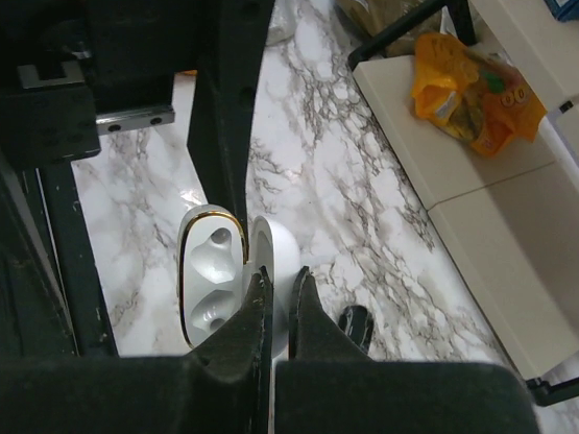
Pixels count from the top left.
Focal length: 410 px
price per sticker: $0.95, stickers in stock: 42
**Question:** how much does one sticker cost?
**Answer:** one sticker costs $0.95.

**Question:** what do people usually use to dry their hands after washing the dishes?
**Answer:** a kitchen towel

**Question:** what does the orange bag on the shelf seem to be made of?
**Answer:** it looks like it's made of thin plastic.

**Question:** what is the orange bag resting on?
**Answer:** a beige shelf

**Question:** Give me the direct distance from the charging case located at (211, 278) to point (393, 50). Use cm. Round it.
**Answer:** Approximately 56cm

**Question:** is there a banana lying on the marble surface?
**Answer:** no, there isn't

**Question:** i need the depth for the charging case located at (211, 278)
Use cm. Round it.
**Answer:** Approximately 15cm

